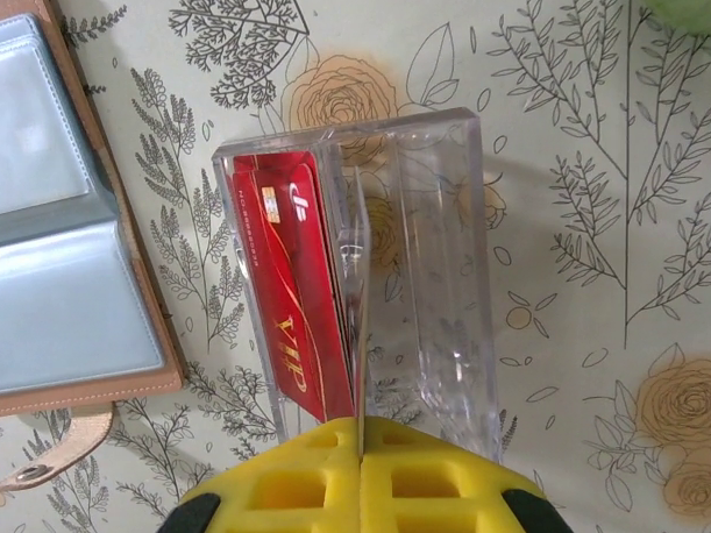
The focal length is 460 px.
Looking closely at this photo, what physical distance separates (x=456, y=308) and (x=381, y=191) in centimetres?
5.2

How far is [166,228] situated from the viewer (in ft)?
0.578

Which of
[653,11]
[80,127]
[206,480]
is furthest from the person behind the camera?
[206,480]

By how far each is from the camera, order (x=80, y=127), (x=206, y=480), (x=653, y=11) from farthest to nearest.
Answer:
(x=206, y=480), (x=80, y=127), (x=653, y=11)

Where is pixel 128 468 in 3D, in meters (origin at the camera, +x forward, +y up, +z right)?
(0.215, -0.097, -0.109)

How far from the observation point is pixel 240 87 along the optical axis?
0.157 metres

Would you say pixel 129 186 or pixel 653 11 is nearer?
pixel 653 11

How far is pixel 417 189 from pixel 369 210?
0.019m

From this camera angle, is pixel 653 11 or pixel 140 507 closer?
pixel 653 11

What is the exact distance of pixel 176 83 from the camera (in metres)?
0.159

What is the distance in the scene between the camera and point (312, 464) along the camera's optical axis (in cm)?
7.1

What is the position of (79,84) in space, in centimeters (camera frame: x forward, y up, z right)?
(15.9, 6.5, -9.8)

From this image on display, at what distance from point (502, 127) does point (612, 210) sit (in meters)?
0.049

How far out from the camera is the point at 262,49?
0.501 ft

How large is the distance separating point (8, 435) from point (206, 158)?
0.569 ft

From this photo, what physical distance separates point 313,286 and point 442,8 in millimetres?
98

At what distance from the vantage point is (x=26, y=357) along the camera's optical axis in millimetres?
189

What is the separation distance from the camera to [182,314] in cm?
18.7

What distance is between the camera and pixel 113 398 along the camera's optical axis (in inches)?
7.63

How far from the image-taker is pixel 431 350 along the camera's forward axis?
0.179 meters

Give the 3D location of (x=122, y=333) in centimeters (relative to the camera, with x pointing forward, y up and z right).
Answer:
(18.0, -2.7, -9.3)

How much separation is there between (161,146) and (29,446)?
0.166m

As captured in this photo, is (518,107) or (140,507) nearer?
(518,107)
